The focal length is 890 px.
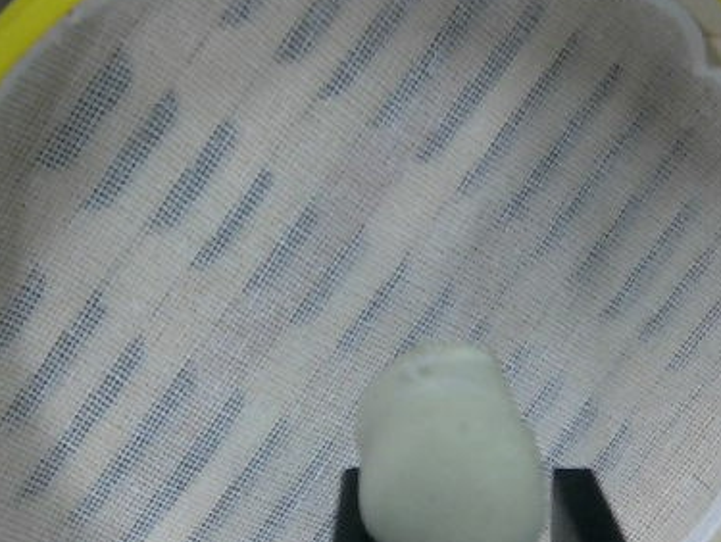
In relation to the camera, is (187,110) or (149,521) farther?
(149,521)

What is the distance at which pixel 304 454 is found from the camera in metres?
0.236

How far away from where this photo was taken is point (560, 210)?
0.760 ft

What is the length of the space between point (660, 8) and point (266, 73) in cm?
9.7

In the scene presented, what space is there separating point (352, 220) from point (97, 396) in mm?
74

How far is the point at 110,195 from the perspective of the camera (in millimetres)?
207

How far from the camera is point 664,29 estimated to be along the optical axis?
213 millimetres

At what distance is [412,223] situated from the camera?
22.4cm

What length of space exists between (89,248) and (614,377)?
0.143 m

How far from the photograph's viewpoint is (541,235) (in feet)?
0.764

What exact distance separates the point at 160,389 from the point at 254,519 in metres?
0.044

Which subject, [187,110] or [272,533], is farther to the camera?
[272,533]

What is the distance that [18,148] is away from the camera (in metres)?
0.199

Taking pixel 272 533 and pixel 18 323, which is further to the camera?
pixel 272 533

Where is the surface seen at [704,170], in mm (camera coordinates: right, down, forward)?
(90, -26, 228)

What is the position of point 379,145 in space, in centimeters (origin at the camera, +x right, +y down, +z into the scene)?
(0.5, -3.1, 21.7)

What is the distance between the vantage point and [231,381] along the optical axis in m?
0.225

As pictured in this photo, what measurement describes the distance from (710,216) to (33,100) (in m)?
0.170

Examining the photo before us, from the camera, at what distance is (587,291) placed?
24.0 centimetres

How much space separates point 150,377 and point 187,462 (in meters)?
0.025

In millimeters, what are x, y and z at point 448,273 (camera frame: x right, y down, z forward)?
(23, 1, 231)
